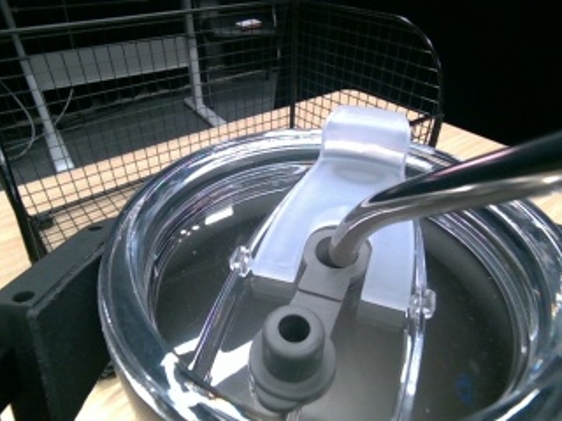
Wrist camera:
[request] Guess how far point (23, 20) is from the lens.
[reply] 62.0 inches.
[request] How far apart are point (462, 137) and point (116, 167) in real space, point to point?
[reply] 18.5 inches.
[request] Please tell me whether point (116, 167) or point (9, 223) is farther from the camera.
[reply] Point (116, 167).
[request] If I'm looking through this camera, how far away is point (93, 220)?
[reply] 14.7 inches.
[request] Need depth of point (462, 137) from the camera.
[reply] 21.4 inches.
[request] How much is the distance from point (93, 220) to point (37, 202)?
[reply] 2.7 inches.
